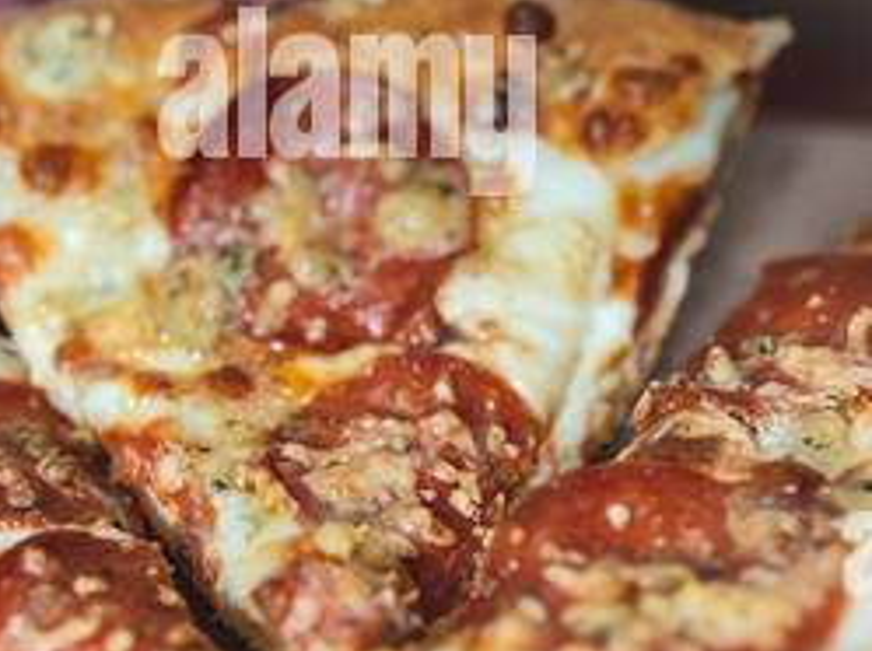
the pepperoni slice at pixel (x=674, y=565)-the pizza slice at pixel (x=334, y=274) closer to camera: The pepperoni slice
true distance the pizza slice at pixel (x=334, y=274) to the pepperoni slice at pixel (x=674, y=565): 0.08m
